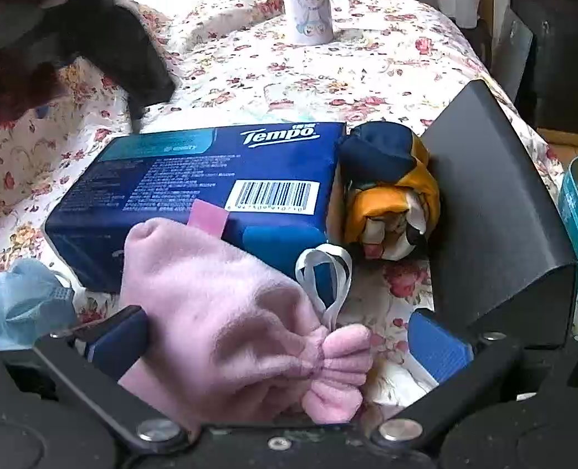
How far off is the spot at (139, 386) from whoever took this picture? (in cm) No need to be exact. approx. 13 centimeters
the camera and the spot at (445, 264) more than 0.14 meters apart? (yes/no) yes
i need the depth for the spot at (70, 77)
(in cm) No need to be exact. approx. 41 centimeters
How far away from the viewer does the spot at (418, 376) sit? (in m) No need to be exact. approx. 0.17 meters
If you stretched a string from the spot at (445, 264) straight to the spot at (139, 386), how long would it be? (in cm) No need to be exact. approx. 14 centimeters
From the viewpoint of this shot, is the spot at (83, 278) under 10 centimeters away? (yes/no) no
